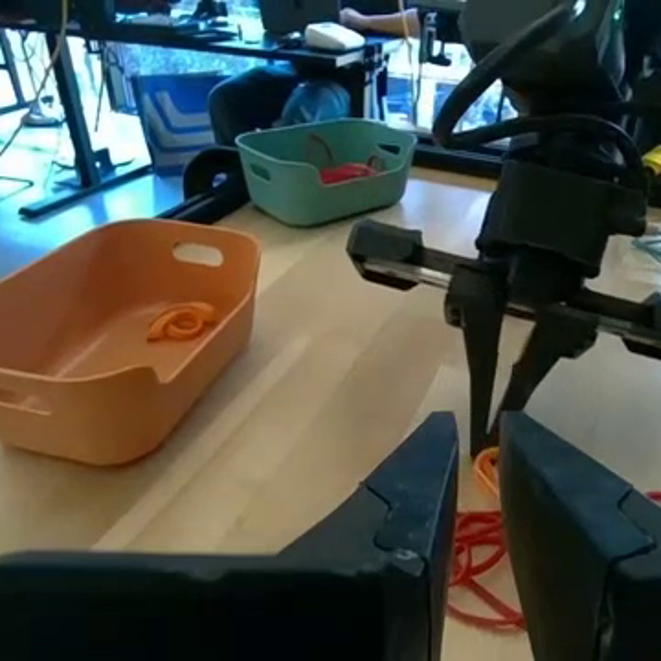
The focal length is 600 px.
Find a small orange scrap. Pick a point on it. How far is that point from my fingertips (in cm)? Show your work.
Where the fingertips would meet: pixel (471, 440), depth ~ 11.0 cm
Small orange scrap: pixel (180, 324), depth ~ 35.7 cm
Forward = object depth - fingertip depth = 35.7 - 11.0 = 24.7 cm
Right of the fingertips ~ -15.2 cm
Down from the fingertips ~ -2.6 cm
Distance = sqrt(forward**2 + right**2 + down**2) = sqrt(24.7**2 + (-15.2)**2 + (-2.6)**2) = 29.1 cm
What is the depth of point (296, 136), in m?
0.574
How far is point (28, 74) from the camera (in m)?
3.085
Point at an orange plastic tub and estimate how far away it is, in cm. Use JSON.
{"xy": [83, 392], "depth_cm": 23.3}
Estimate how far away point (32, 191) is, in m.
2.570
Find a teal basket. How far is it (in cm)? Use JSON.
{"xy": [324, 199], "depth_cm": 49.9}
